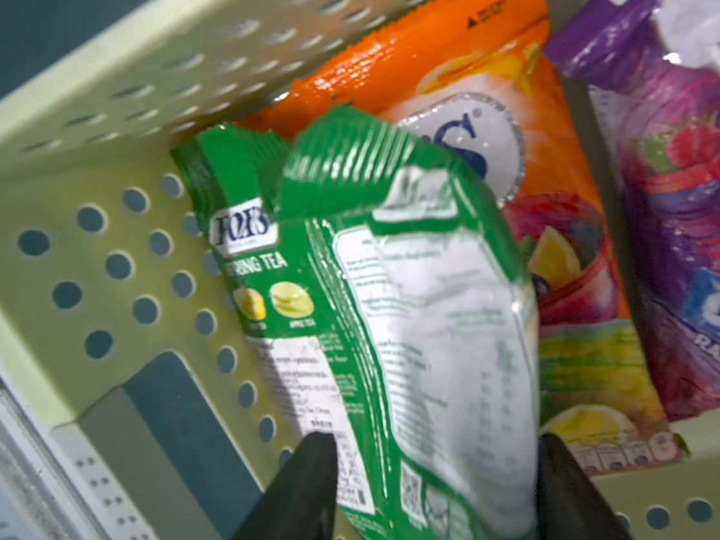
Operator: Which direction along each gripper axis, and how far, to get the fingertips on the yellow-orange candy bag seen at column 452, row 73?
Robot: 8 mm right, 66 mm up, 65 mm forward
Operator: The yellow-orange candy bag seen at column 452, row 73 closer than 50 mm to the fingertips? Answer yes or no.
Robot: no
